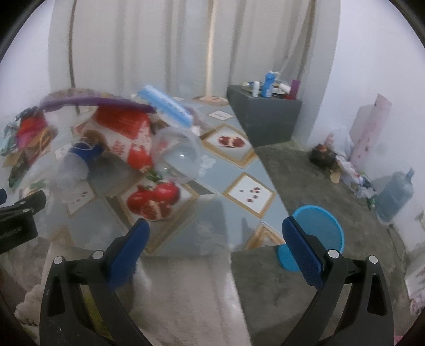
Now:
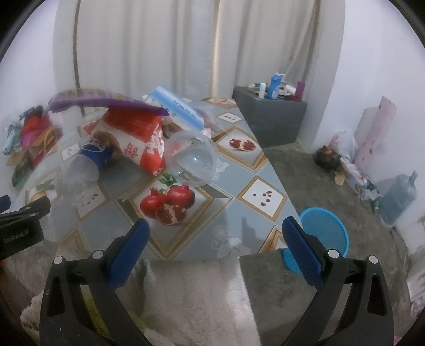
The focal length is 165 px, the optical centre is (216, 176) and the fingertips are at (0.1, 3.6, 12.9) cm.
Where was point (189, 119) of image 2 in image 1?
[177, 117]
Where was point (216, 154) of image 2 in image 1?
[202, 151]
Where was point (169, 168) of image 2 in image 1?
[156, 165]
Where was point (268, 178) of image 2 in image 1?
[257, 175]
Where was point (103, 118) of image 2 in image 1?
[92, 117]
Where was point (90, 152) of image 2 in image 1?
[80, 151]
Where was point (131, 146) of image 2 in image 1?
[119, 143]
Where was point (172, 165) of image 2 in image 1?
[159, 162]
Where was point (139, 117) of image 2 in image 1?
[126, 115]
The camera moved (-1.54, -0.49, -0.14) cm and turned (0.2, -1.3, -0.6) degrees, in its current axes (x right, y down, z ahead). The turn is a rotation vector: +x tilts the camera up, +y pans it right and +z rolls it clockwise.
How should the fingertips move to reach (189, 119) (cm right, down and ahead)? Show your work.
Same point in image 1: (177, 117)
Lens distortion: small
Without the rotation = (177, 117) rotated by (-0.2, 1.3, 0.6) degrees = (182, 118)
Parallax in x = 182 - 189 = -7 px, too small to triangulate
Depth by eye ≈ 31.3 cm
Right of the camera ≈ -5.3 cm
Down from the camera ≈ -11.3 cm
From the fingertips = (right, down, depth) - fingertips = (-5.3, -11.3, 31.3) - (0.1, 3.6, 12.9) = (-5.4, -14.9, 18.4) cm
Between the fingers? no
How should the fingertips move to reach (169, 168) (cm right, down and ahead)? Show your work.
Same point in image 1: (156, 165)
Lens distortion: small
Without the rotation = (156, 165) rotated by (-0.2, 1.3, 0.6) degrees = (160, 165)
Parallax in x = 160 - 169 = -9 px, too small to triangulate
Depth by eye ≈ 25.6 cm
Right of the camera ≈ -7.5 cm
Down from the camera ≈ -1.3 cm
From the fingertips = (right, down, depth) - fingertips = (-7.5, -1.3, 25.6) - (0.1, 3.6, 12.9) = (-7.6, -4.9, 12.7) cm
Between the fingers? no
